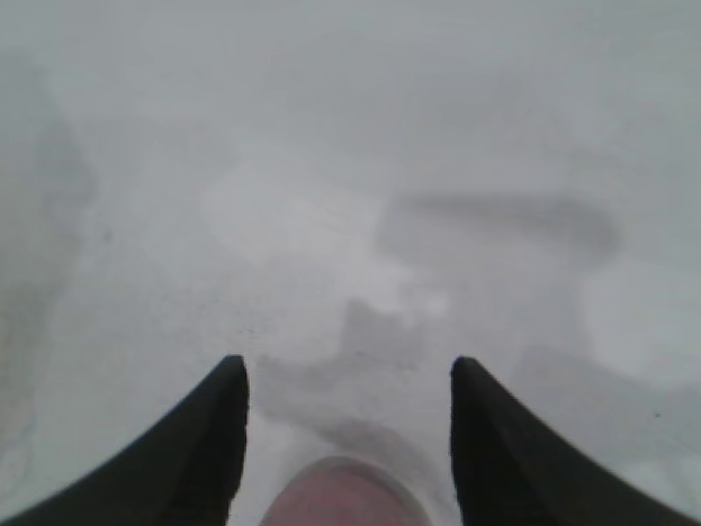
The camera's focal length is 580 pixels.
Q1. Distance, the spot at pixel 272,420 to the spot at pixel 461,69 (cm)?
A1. 15.5 centimetres

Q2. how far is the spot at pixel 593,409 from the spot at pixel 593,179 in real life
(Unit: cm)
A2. 8.1 centimetres

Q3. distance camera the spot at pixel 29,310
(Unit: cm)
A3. 25.6 centimetres

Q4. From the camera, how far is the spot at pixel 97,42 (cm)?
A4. 25.8 centimetres

